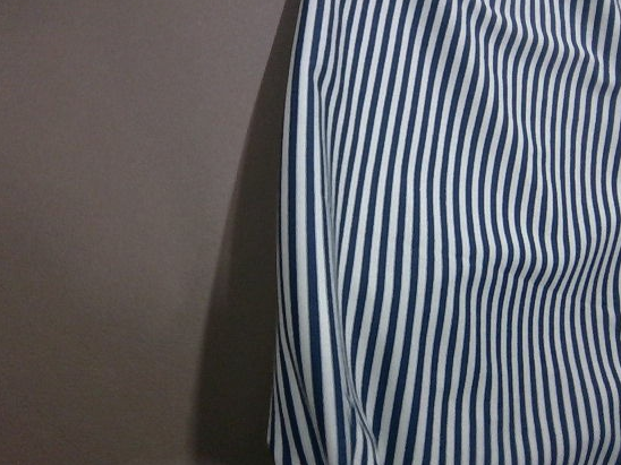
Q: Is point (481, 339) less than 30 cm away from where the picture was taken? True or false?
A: True.
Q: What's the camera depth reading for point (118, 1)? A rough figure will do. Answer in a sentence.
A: As far as I can tell, point (118, 1) is 19 cm from the camera.
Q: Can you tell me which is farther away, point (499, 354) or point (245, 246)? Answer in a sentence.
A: In this photo, of point (499, 354) and point (245, 246), the more distant one is point (499, 354).
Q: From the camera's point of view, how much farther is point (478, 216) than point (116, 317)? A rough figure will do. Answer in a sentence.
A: Seen from the camera, point (478, 216) lies further off than point (116, 317) by about 5 cm.
